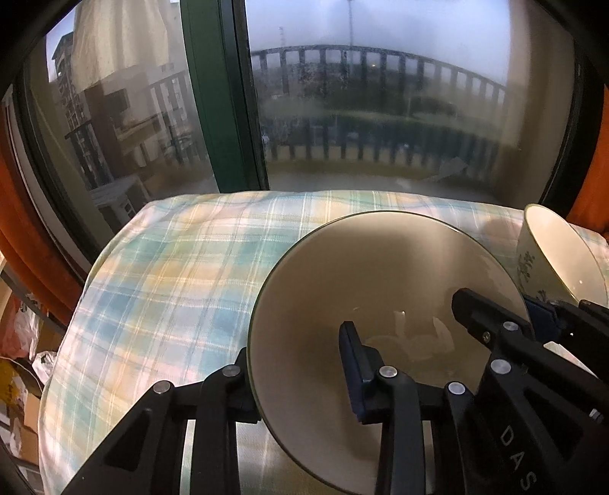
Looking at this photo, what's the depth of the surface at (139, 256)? approximately 209 millimeters
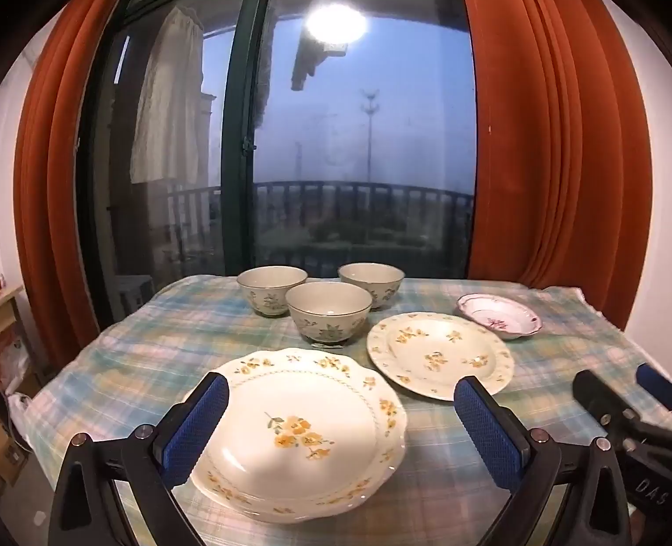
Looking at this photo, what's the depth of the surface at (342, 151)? approximately 737 millimeters
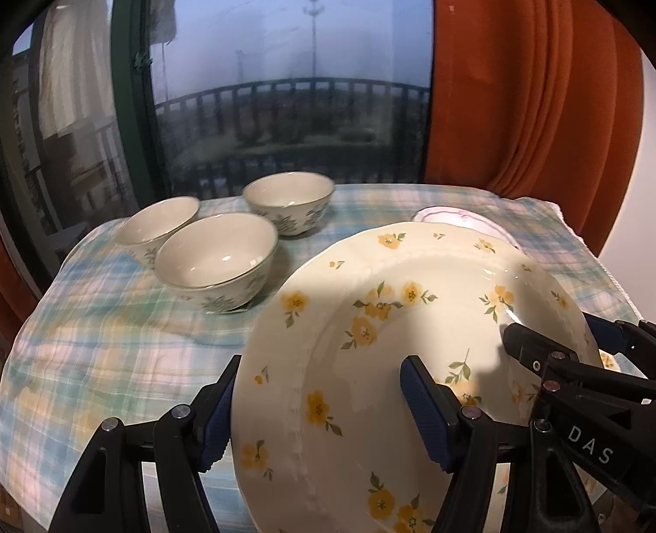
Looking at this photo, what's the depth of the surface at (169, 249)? approximately 238 millimeters
